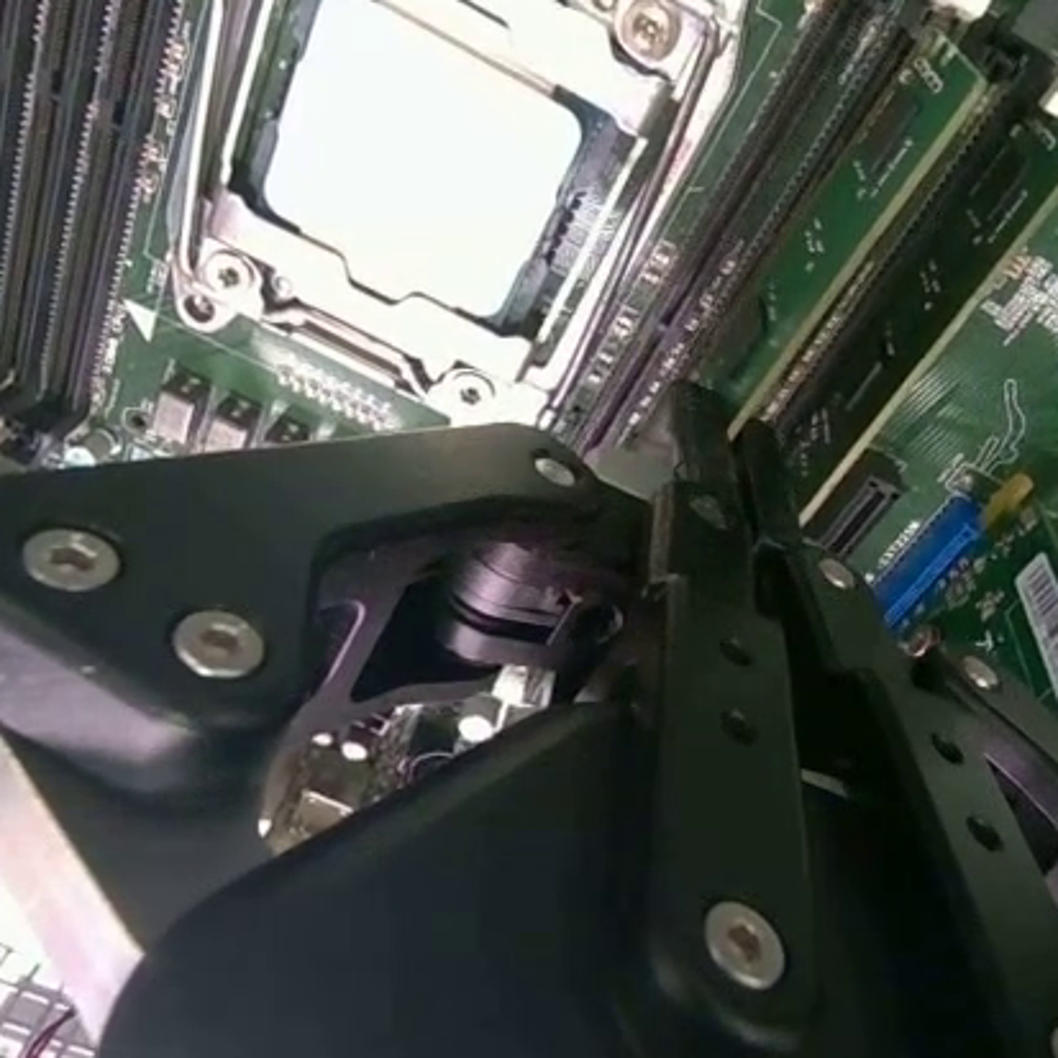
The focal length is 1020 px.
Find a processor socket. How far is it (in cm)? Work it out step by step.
Position in the image: (475, 98)
Opposite edges: (244, 46), (671, 199)
Size in the image = √((671 - 244)² + (199 - 46)²) = 454 px
True size ≈ 7.0 cm
Depth = focal length · true size / size in the image = 1020 · 7.0 / 454 = 15.7 cm
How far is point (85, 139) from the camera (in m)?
0.171
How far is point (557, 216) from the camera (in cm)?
16.3
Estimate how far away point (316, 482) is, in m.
0.093
